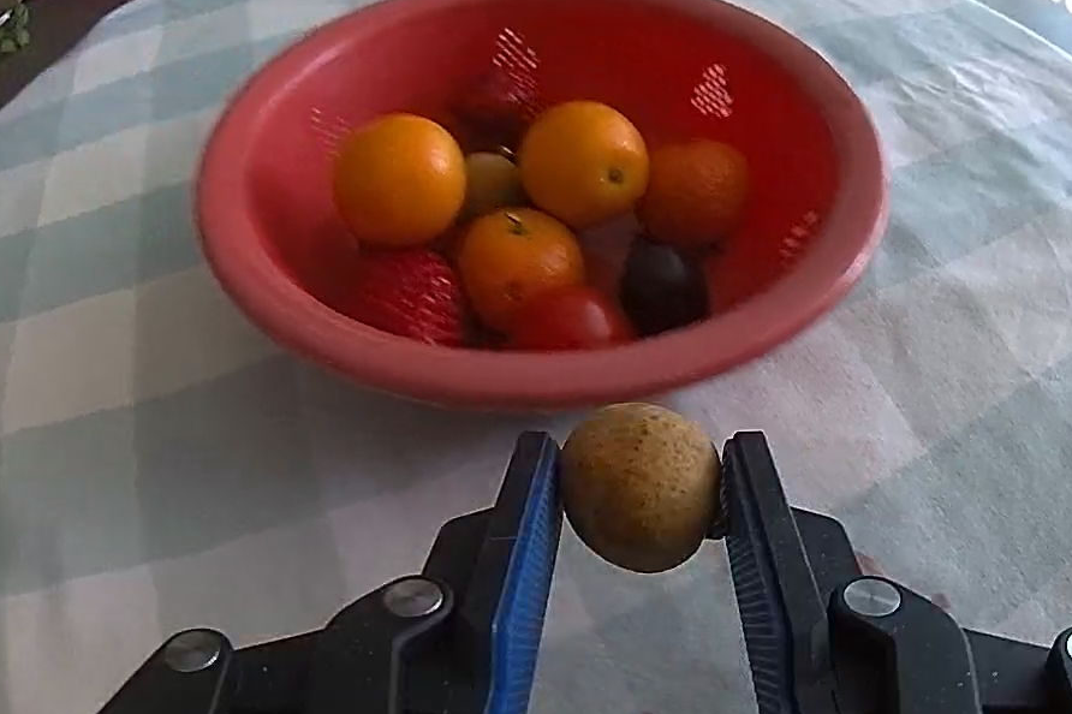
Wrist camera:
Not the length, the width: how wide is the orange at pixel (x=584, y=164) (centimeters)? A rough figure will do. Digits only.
4
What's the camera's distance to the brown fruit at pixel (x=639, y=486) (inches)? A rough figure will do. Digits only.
4
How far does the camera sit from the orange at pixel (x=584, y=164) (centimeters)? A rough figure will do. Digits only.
21
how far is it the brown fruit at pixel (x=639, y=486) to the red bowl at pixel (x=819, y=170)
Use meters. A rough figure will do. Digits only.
0.13
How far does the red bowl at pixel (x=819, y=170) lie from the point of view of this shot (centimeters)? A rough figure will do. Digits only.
21
